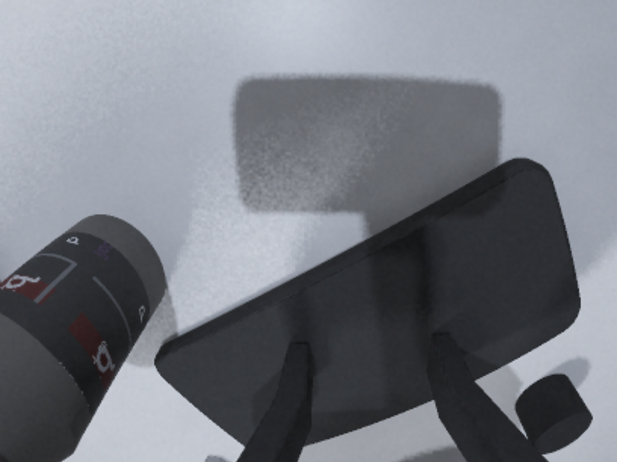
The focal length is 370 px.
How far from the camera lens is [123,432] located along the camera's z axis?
0.17m

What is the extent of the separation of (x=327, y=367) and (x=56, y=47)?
14.5 cm

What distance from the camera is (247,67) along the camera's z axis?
0.09m

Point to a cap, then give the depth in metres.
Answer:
[552, 412], 0.121 metres

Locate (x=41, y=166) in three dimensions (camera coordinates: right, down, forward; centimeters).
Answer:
(-9.7, -2.2, 10.7)

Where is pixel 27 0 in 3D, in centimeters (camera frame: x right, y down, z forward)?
(-9.8, -7.7, 8.2)

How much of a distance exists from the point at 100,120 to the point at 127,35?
2.8cm

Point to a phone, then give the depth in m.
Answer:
[392,310], 0.114 m

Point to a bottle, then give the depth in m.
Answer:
[34,361], 0.059 m

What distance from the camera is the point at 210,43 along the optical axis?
0.09 metres

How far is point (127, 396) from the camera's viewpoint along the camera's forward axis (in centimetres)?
15.4

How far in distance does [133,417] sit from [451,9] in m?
0.22

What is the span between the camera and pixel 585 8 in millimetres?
76

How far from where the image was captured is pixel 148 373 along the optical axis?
145mm

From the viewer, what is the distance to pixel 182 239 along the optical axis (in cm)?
11.6

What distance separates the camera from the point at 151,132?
0.10 metres
